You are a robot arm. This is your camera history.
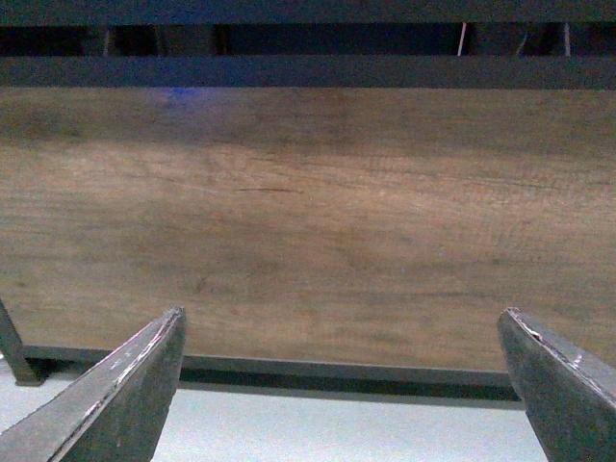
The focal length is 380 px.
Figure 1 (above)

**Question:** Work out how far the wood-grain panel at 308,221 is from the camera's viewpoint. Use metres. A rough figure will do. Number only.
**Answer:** 0.44

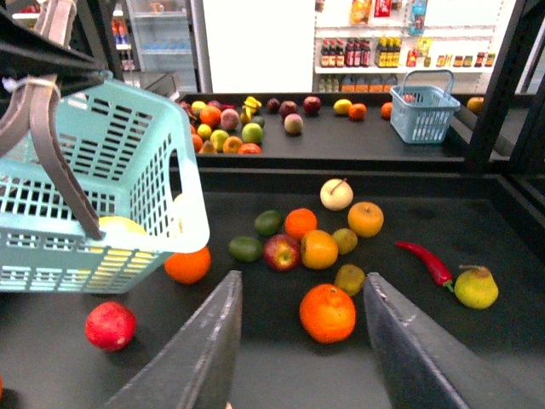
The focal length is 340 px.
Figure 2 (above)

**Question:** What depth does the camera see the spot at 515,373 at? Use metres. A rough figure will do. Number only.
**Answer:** 0.55

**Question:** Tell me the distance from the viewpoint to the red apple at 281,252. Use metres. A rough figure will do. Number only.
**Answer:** 0.72

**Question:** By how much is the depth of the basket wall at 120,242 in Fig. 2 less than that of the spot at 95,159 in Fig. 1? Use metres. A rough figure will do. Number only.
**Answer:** 0.09

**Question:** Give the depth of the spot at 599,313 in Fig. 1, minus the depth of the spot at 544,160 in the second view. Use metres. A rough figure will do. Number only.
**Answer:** -0.53

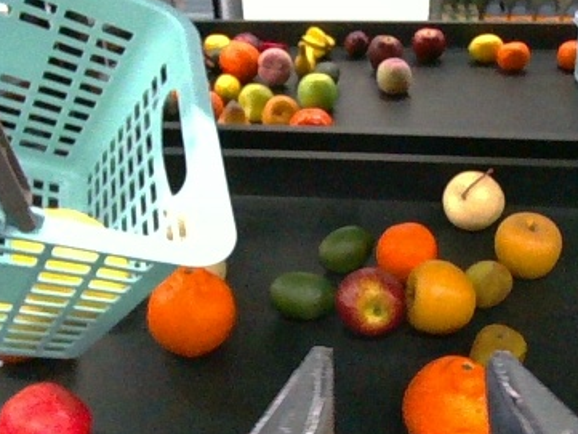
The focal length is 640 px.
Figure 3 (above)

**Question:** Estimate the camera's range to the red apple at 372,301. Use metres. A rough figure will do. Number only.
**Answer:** 0.71

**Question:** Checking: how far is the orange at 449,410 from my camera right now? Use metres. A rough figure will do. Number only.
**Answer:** 0.55

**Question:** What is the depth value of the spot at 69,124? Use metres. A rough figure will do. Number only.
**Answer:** 0.61

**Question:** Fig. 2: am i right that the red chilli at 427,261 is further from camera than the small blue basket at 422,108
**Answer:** nope

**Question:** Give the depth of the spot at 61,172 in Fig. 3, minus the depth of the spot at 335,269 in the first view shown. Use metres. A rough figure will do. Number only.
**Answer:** 0.16

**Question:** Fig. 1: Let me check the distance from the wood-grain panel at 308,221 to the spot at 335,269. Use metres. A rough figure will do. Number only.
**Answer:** 0.07

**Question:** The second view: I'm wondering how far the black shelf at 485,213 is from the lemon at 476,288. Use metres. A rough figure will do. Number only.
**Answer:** 0.39

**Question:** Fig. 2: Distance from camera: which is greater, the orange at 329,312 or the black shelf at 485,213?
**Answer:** black shelf

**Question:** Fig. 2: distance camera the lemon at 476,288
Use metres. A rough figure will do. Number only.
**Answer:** 0.64

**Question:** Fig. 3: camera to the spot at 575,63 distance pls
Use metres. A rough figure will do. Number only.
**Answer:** 1.60

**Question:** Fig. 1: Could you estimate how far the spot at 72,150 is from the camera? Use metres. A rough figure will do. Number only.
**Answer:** 0.42

